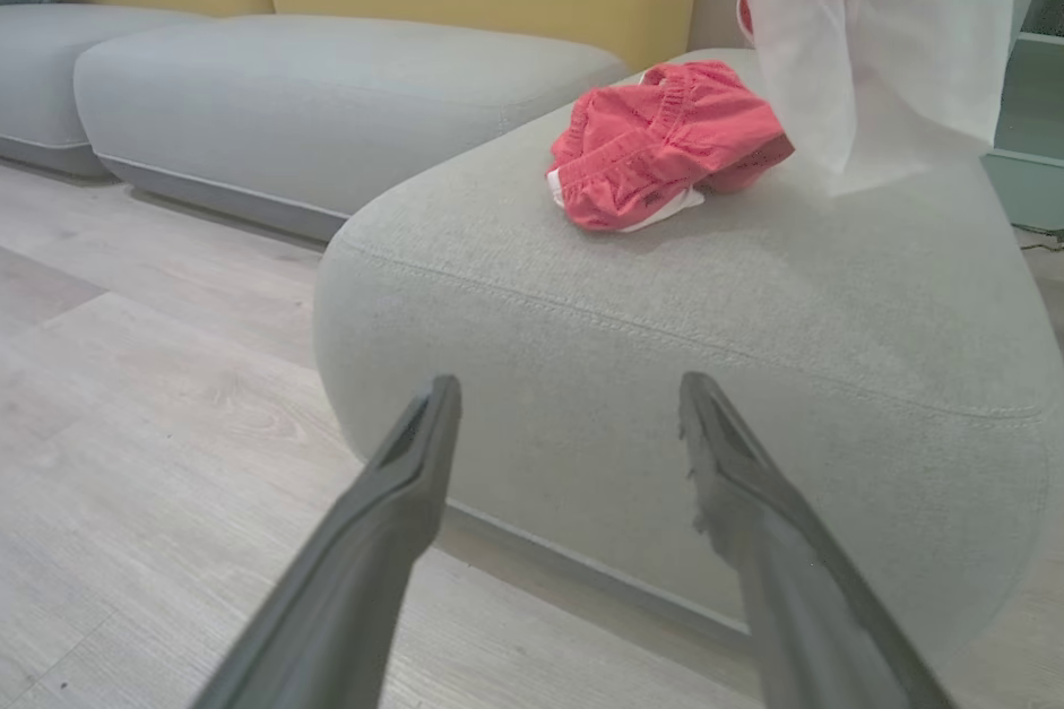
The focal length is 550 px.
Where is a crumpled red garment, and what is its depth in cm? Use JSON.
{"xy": [664, 141], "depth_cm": 39.1}
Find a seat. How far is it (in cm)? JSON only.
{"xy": [658, 330], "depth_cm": 37.0}
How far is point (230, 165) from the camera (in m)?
1.117
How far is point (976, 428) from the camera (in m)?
0.309
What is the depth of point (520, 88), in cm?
89.2
